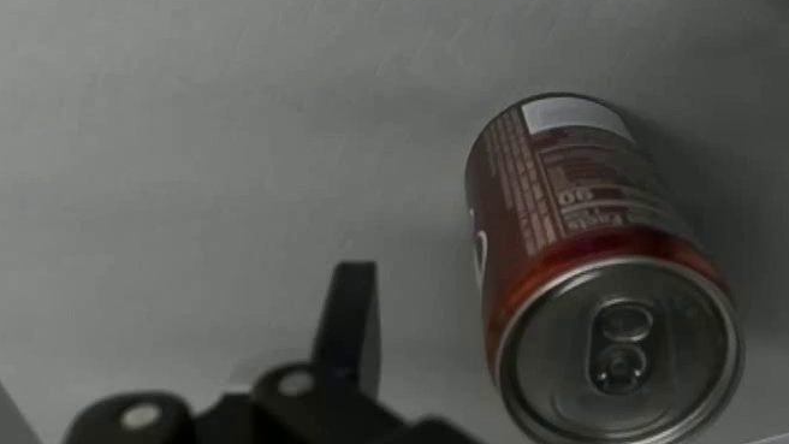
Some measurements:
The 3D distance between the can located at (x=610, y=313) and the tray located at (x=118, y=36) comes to 16.9 cm.
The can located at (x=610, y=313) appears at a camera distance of 18.7 cm.
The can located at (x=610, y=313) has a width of 5.3 cm.
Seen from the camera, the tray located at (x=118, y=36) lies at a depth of 26.1 cm.
